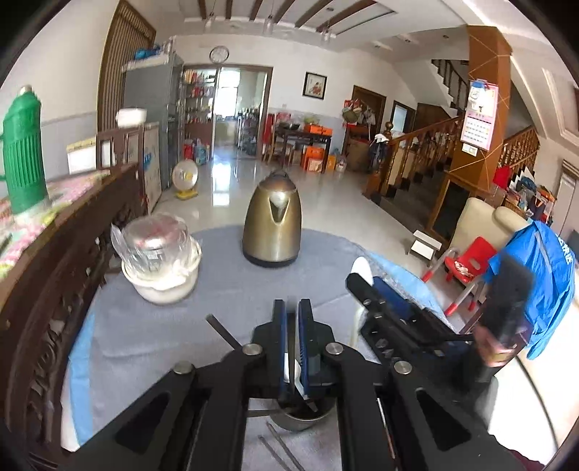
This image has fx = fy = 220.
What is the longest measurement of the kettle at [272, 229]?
24.1 centimeters
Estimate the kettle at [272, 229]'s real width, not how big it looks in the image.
13.4 centimeters
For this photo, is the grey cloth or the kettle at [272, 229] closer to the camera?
the grey cloth
